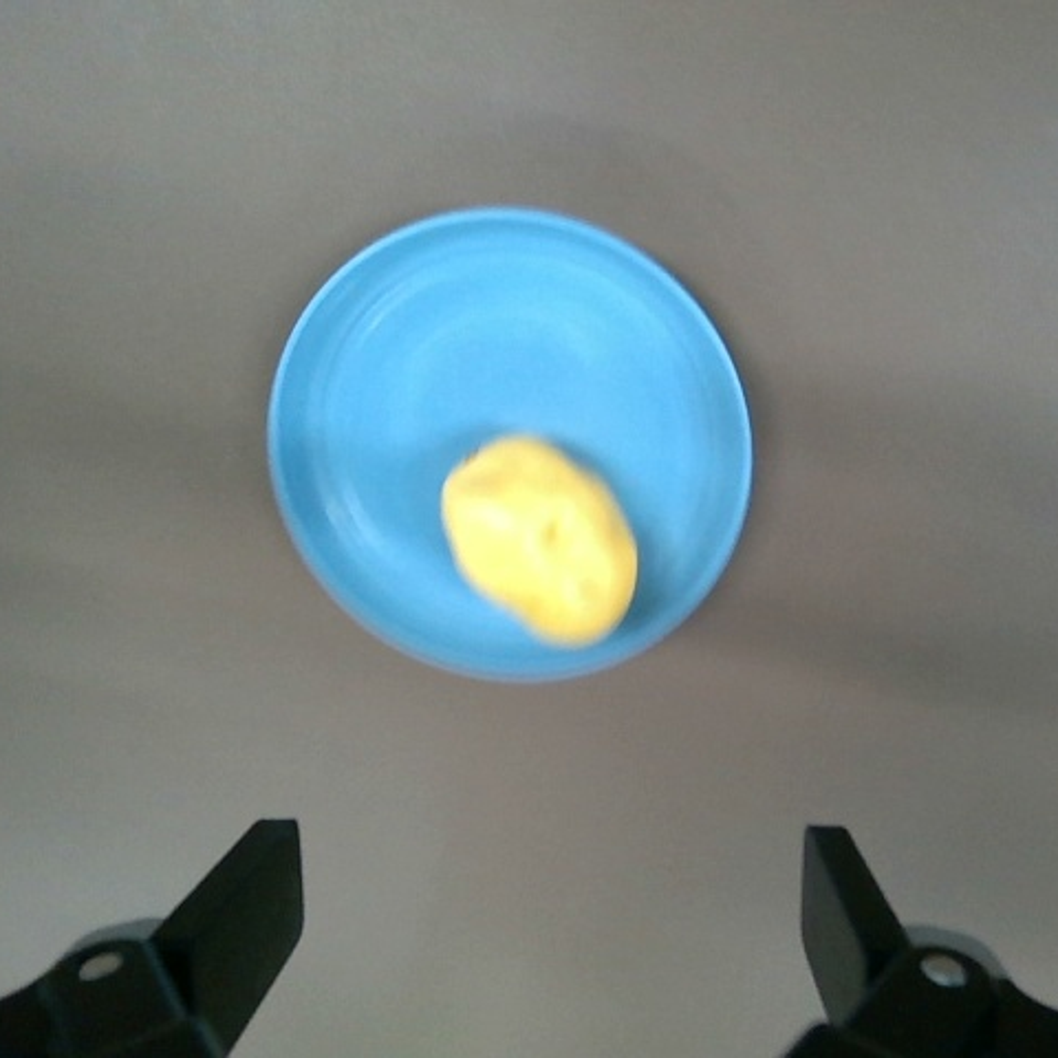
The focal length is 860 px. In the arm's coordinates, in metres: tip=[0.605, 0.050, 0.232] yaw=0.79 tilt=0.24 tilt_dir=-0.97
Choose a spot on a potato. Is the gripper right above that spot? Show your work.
Potato: pixel (538, 534)
Where the gripper would land: (604, 520)
Gap right in the image ≈ -0.025 m
Gap up in the image ≈ -0.002 m
Image right, in the arm's axes = (cos(yaw), sin(yaw)) = (cos(0.79), sin(0.79)) = (0.704, 0.710)
Image up, in the arm's axes = (-sin(yaw), cos(yaw)) = (-0.710, 0.704)
Move = gap right × image right + gap up × image up = -0.025 × (0.704, 0.710) + (-0.002) × (-0.710, 0.704) = (-0.016, -0.019) m
New position = tip + move = (0.605, 0.050) + (-0.016, -0.019) = (0.589, 0.031) m
Distance to move = √((-0.016)² + (-0.019)²) = 0.025 m
Lined up (within 0.02 m)? 0.025 ≥ 0.02, so no
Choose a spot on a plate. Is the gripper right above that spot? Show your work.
Plate: pixel (486, 325)
Where the gripper would land: (604, 520)
Gap right in the image ≈ -0.048 m
Gap up in the image ≈ 0.073 m
Image right, in the arm's axes = (cos(yaw), sin(yaw)) = (cos(0.79), sin(0.79)) = (0.704, 0.710)
Image up, in the arm's axes = (-sin(yaw), cos(yaw)) = (-0.710, 0.704)
Move = gap right × image right + gap up × image up = -0.048 × (0.704, 0.710) + 0.073 × (-0.710, 0.704) = (-0.086, 0.017) m
New position = tip + move = (0.605, 0.050) + (-0.086, 0.017) = (0.519, 0.067) m
Distance to move = √((-0.086)² + 0.017²) = 0.088 m
Lined up (within 0.02 m)? 0.088 ≥ 0.02, so no
